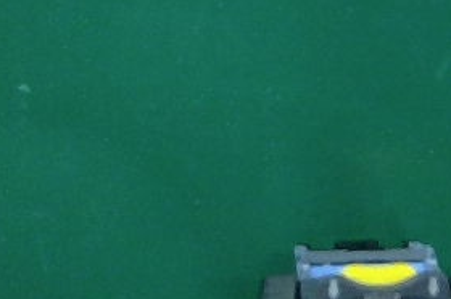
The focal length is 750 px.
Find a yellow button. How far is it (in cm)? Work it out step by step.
Position in the image: (369, 274)
Endpoints: (345, 276), (416, 274)
Apparent span = √((416 − 345)² + (276 − 274)²) = 71 px
Actual span ≈ 1.5 cm
Distance from the camera = focal length × actual span / apparent span = 750 × 1.5 / 71 = 15.8 cm
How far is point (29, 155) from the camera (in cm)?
17.8
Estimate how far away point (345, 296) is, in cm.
13.9
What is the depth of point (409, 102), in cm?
17.4
